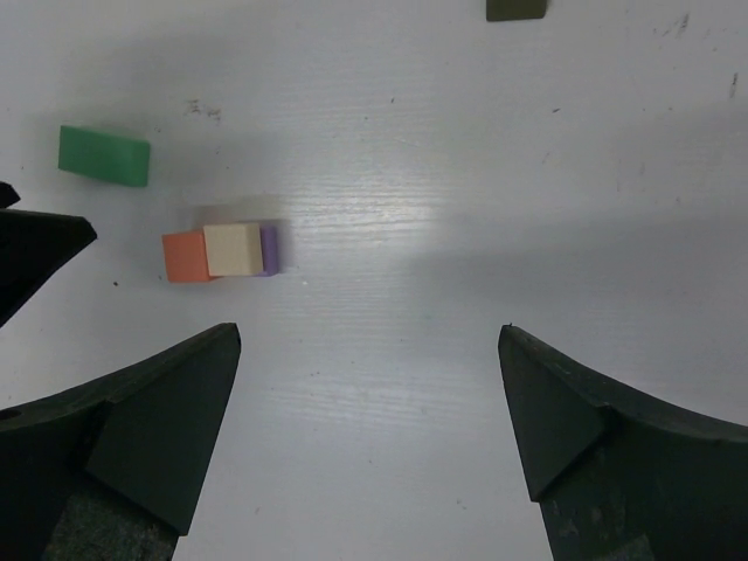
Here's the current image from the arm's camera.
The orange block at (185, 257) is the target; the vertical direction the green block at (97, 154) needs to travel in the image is down.
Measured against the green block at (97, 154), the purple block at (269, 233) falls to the right in the image.
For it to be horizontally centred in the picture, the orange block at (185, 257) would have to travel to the right.
